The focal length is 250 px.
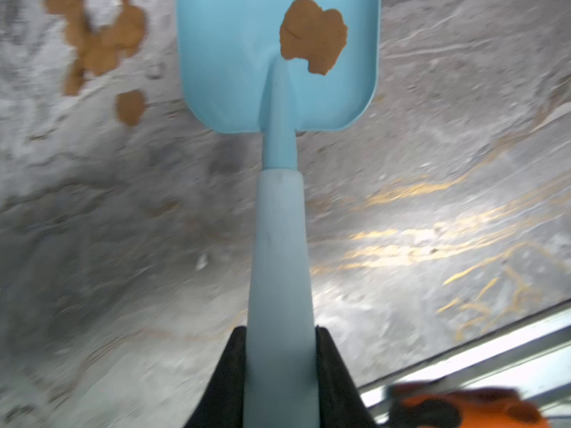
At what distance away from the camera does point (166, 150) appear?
0.177m

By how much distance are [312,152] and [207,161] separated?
0.241 ft

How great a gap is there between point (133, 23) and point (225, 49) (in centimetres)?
11.6

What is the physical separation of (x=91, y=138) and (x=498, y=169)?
27.8cm

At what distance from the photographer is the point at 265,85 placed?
0.108 m

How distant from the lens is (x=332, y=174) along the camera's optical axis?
0.531ft

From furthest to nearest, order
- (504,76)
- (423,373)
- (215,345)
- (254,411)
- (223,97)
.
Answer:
(215,345) > (423,373) > (504,76) > (223,97) > (254,411)

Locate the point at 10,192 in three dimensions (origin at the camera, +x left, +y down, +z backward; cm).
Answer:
(22.4, -1.6, -20.1)

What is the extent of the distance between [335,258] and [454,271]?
2.92 inches

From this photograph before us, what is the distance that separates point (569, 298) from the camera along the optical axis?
14.9cm

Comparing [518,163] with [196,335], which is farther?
[196,335]

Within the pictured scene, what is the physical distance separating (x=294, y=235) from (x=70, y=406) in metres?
0.267

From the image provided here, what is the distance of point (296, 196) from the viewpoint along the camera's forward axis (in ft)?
0.305

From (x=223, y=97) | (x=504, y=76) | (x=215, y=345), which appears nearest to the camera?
(x=223, y=97)

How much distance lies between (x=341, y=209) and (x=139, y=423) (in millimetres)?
228

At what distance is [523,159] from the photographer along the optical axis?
0.144m

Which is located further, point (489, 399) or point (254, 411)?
point (489, 399)

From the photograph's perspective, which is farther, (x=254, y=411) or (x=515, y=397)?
(x=515, y=397)

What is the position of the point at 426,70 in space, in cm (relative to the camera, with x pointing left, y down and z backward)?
(-8.5, -8.2, -14.6)

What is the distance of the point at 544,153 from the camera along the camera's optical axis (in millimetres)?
142

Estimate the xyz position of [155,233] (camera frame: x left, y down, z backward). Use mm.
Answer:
(97, 13, -186)

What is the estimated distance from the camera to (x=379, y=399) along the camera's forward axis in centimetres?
17.4

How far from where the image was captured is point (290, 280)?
0.273 ft
